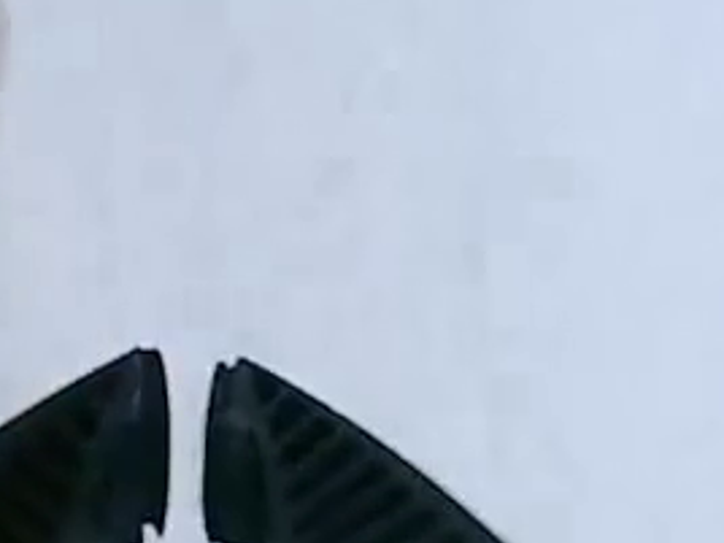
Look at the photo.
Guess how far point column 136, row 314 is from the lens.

About 12.0 in from the camera.

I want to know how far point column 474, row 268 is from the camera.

About 12.4 in.

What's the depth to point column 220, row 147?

12.2 in or so.

